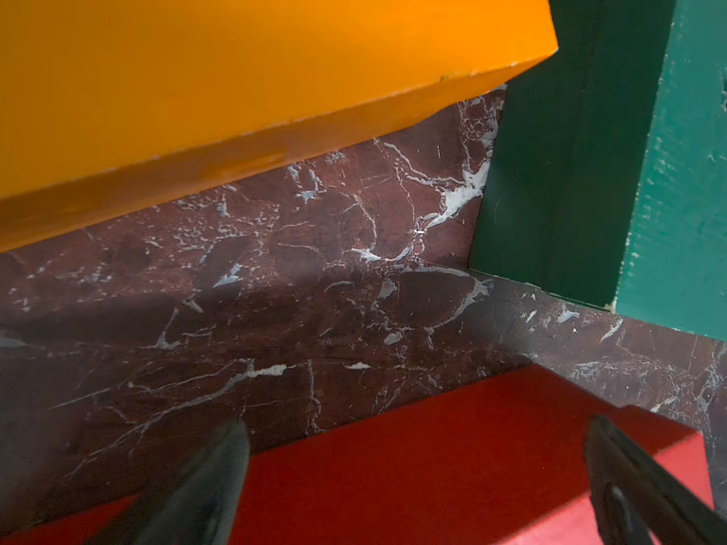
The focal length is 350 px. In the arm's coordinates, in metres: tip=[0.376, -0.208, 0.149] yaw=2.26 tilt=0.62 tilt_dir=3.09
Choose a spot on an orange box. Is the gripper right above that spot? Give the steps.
Orange box: pixel (141, 65)
Going straight down, the gripper lands at: (322, 316)
Error right in the picture ≈ -0.062 m
Error up in the picture ≈ 0.086 m
Picture right, in the arm's axes = (cos(yaw), sin(yaw)) = (cos(2.26), sin(2.26)) = (-0.636, 0.772)
Picture up, in the arm's axes = (-sin(yaw), cos(yaw)) = (-0.772, -0.636)
Move = error right × picture right + error up × picture up = -0.062 × (-0.636, 0.772) + 0.086 × (-0.772, -0.636) = (-0.027, -0.103) m
New position = tip + move = (0.376, -0.208) + (-0.027, -0.103) = (0.349, -0.311) m
Length of the move = √((-0.027)² + (-0.103)²) = 0.106 m
Lined up (within 0.02 m)? 0.106 ≥ 0.02, so no
